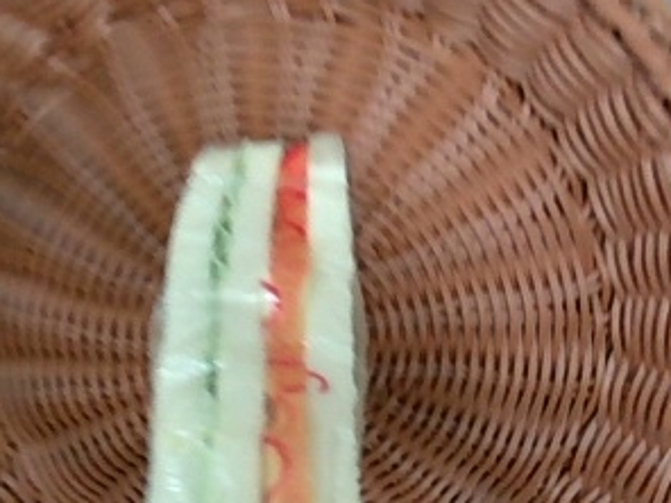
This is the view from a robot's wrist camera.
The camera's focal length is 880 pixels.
Operator: Estimate the camera's range to the sandwich @ column 259, row 390.
Robot: 20.4 centimeters
Operator: Give me the range from the camera to the basket @ column 599, row 300.
Robot: 28.4 centimeters
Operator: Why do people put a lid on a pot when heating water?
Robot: A lid keeps the heat in, so the water boils faster.
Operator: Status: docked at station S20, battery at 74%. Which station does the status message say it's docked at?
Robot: It is docked at station S20.
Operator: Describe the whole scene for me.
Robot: A brown woven basket fills the view, with its strands fanning out from behind a wrapped sandwich. The sandwich has pale bread layers with a green line of filling on one side and a red and orange one on the other. The image is slightly blurry, and the sandwich runs off the bottom edge.
Operator: In three-dimensional space, how far apart are the sandwich @ column 259, row 390 and the spot at column 522, row 343?
Robot: 11.5 centimeters
Operator: distance from camera to the spot at column 422, row 37?
Robot: 27.4 centimeters
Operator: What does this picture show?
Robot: It shows a layered sandwich in clear wrapping inside a brown wicker basket.
